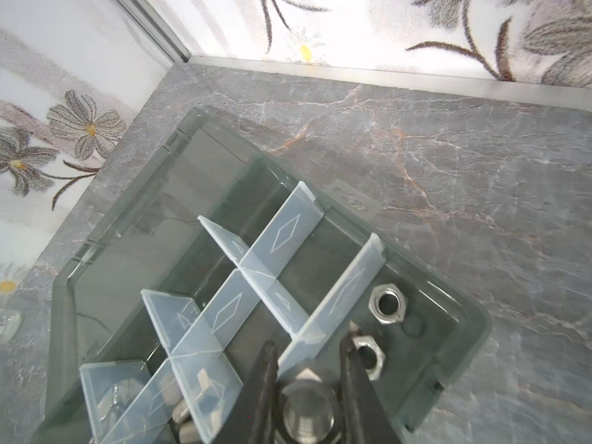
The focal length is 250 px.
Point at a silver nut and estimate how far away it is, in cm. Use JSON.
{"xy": [387, 290], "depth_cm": 17.7}
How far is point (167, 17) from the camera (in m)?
0.427
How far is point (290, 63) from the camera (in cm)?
34.9
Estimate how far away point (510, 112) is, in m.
0.207
